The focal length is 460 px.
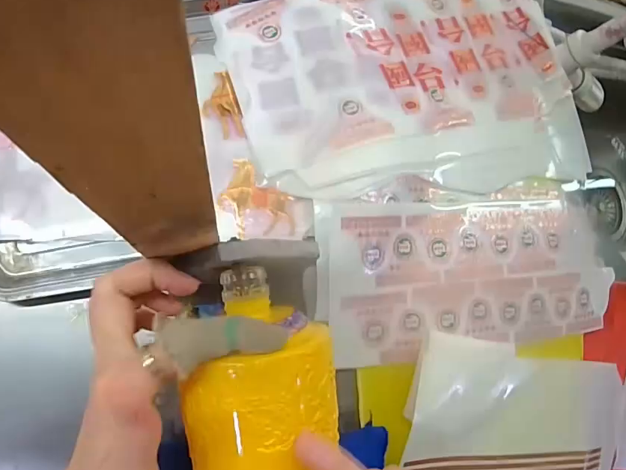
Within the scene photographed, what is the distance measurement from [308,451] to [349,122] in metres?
0.26

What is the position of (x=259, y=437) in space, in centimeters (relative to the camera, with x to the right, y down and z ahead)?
(-2.3, 9.7, 20.6)

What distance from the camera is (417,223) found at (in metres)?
0.38

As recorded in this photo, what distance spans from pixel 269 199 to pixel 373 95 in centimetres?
13.0

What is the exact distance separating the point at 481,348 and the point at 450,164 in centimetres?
15.8

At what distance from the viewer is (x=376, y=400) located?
35.2cm

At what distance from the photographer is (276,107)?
37.5 centimetres

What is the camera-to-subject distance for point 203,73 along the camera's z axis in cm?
37.9

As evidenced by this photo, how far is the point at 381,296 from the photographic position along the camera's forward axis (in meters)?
0.36

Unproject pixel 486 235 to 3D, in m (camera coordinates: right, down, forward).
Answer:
(0.157, -0.004, 0.394)

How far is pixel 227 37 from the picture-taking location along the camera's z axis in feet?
1.27

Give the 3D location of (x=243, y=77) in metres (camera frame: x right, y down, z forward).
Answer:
(-0.054, -0.137, 0.382)

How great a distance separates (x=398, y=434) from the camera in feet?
1.13

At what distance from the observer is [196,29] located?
388 millimetres

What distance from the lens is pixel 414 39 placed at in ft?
1.35

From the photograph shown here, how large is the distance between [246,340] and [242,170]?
19.0cm
